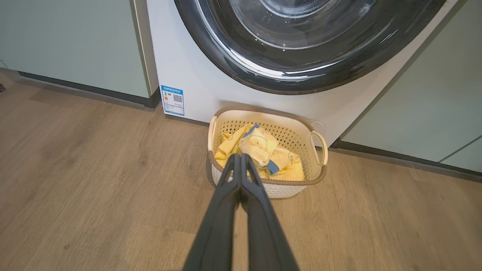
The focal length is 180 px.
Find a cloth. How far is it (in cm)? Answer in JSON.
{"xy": [251, 141], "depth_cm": 43.4}
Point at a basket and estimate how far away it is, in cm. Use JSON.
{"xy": [293, 133], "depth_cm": 55.9}
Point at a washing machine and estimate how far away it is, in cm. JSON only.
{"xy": [302, 57], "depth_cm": 41.0}
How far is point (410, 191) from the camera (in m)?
0.631
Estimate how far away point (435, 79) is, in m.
0.406
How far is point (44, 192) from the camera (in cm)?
44.5
